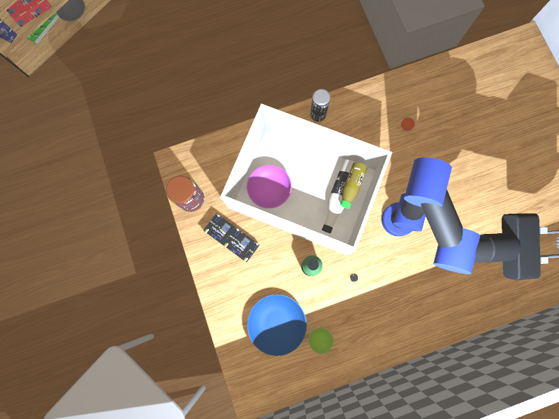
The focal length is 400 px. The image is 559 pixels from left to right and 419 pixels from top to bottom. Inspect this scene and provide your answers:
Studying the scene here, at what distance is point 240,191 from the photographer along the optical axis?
4.252 feet

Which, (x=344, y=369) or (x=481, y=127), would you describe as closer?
(x=344, y=369)

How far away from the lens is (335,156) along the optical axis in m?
1.310

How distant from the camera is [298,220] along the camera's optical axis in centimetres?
127.6

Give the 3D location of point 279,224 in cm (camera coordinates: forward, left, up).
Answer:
(117.8, 0.1, -4.4)

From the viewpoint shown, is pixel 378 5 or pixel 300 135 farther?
pixel 378 5

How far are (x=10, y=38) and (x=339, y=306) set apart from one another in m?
2.261

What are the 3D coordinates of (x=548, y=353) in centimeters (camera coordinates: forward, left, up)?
(88.4, -58.8, -31.6)

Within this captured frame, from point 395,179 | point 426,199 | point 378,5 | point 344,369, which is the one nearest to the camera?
point 426,199

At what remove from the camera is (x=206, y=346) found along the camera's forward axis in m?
2.109

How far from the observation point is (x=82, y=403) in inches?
64.47

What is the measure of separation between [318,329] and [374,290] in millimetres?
215

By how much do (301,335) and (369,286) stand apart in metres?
0.256

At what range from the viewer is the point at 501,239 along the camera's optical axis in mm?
894

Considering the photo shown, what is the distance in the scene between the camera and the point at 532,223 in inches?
35.92

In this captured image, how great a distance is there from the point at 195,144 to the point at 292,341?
0.698 metres

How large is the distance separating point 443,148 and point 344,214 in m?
0.392

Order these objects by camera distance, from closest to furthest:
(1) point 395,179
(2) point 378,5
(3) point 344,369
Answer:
(3) point 344,369 < (1) point 395,179 < (2) point 378,5

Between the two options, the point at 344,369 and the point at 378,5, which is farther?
the point at 378,5

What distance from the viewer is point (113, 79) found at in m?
2.390

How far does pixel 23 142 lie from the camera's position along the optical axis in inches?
91.79

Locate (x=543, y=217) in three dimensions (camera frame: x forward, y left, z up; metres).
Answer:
(1.265, -0.826, -0.025)

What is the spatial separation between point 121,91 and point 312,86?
1.121 metres
